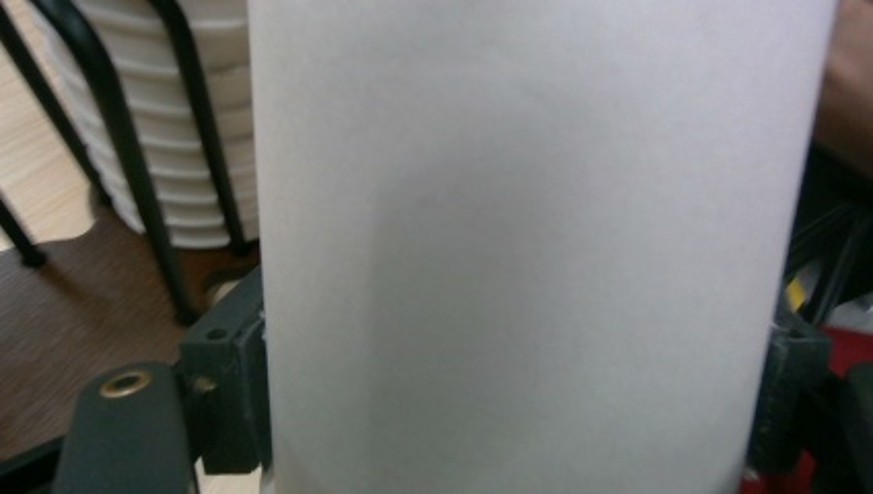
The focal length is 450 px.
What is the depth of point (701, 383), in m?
0.053
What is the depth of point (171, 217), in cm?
18.0
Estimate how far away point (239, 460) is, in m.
0.069
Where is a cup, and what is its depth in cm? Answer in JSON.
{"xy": [536, 248], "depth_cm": 4.6}
